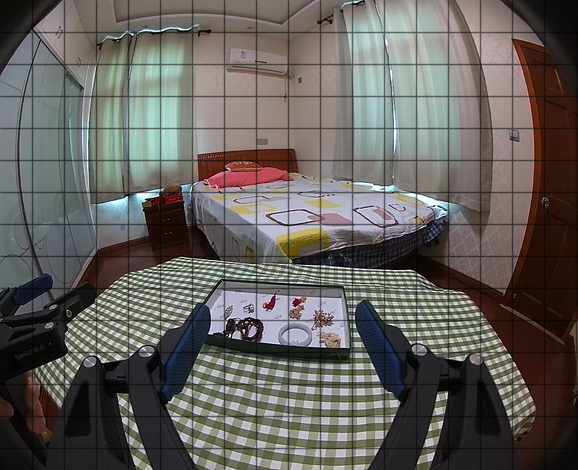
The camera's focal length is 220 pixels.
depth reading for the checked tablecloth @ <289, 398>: 300 mm
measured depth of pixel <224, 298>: 561 mm
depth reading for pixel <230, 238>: 1170 mm
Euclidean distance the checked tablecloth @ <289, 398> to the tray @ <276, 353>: 98 mm
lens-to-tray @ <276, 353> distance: 383 mm
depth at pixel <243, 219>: 992 mm
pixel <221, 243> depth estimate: 1398 mm
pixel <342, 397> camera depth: 294 mm
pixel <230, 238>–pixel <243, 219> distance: 217 mm
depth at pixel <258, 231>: 855 mm
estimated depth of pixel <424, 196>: 1497 mm
